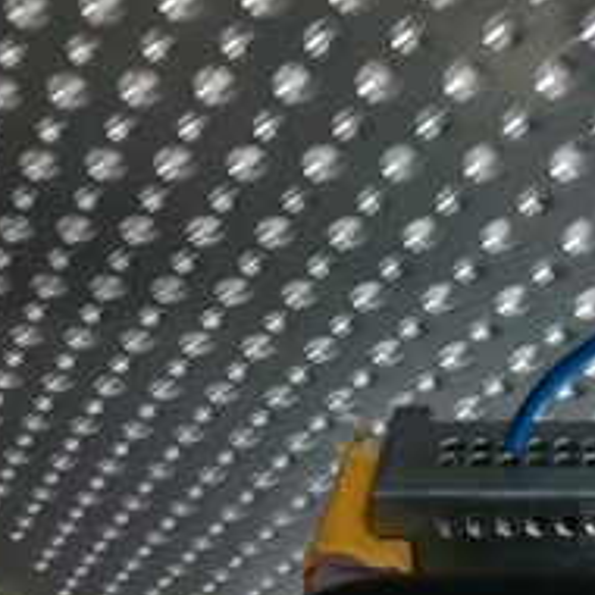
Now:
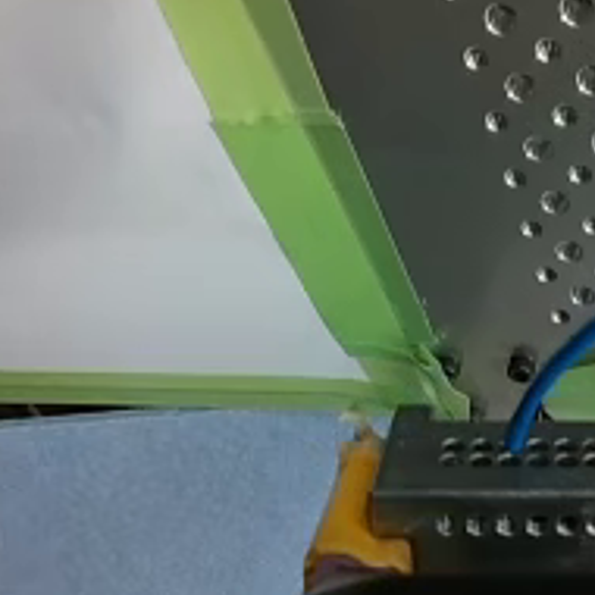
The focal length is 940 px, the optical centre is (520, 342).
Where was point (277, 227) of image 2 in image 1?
out of view
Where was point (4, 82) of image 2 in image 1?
out of view
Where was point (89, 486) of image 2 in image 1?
out of view
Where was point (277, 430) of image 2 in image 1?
out of view
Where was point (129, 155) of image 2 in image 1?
out of view
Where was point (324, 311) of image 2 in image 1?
out of view
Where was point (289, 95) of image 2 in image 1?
out of view
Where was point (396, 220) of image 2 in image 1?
out of view
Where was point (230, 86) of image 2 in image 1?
out of view
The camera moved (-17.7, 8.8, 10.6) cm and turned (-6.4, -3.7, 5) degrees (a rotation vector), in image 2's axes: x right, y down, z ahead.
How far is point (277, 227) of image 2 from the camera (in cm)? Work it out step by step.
In image 1: out of view, so can't triangulate
Estimated depth ≈ 32.8 cm
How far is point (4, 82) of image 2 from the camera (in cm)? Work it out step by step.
In image 1: out of view, so can't triangulate
Estimated depth ≈ 30.5 cm
